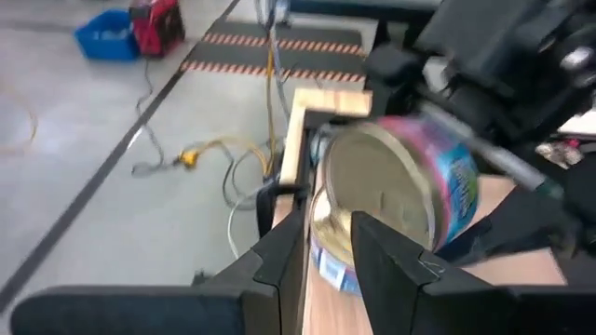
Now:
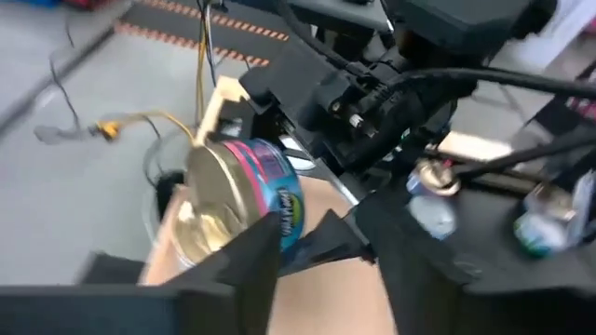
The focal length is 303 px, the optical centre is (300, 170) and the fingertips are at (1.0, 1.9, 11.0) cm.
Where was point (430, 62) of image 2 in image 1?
out of view
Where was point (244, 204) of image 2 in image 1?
[424, 179]
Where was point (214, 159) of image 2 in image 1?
[371, 138]
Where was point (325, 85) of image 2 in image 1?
[525, 22]
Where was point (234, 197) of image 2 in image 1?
[408, 175]
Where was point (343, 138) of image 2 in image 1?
[524, 99]
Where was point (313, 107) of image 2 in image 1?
[507, 52]
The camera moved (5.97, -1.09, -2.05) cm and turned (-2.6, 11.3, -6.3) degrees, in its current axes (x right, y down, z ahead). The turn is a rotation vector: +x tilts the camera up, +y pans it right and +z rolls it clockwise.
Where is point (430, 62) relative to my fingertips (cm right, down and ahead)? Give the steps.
Match in image 1: out of view, so can't triangulate
Depth by eye ≈ 17.5 cm
Right of the camera = (x − centre x) × depth ÷ focal length = (430 − 300) × 17.5 ÷ 303 = 7.5 cm
Down from the camera = (y − centre y) × depth ÷ focal length = (62 − 170) × 17.5 ÷ 303 = -6.2 cm
Offset = (right, down, depth) − fingertips = (7.5, -6.2, 17.5) − (1.0, 1.9, 11.0) = (6.5, -8.1, 6.5) cm
Between the fingers? no
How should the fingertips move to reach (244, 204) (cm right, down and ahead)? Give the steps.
Match in image 1: (424, 179)
Lens distortion: small
With the camera's turn undone = (424, 179) rotated by (2.6, -11.3, 6.3) degrees = (358, 175)
Shift in x = 358 − 244 = 114 px
Pixels from centre = 358 − 300 = 58 px
Depth = (focal length × move right − pixels from centre × move ahead) ÷ shift = (303 × 5.97 − 58 × (-2.05)) ÷ 114 = (1808.91 − (-118.9)) ÷ 114 = 1927.81 ÷ 114 = 16.9 cm
Right of the camera = (x − centre x) × depth ÷ focal length = (244 − 300) × 16.9 ÷ 303 = -3.1 cm
Down from the camera = (y − centre y) × depth ÷ focal length = (204 − 170) × 16.9 ÷ 303 = 1.9 cm
Offset = (right, down, depth) − fingertips = (-3.1, 1.9, 16.9) − (1.0, 1.9, 11.0) = (-4.1, 0.0, 5.9) cm
Between the fingers? no
